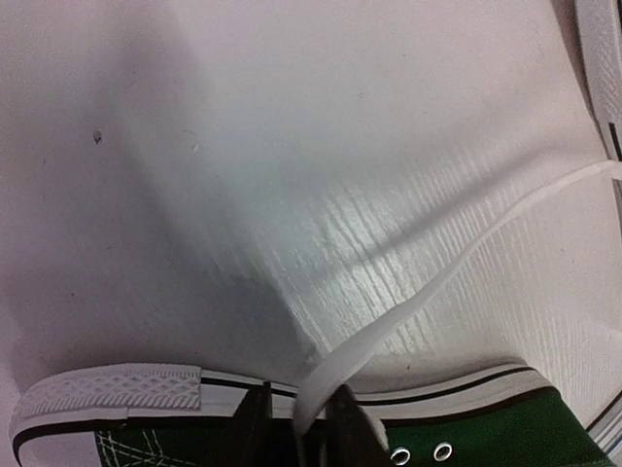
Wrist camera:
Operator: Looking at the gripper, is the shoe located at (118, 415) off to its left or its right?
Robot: left
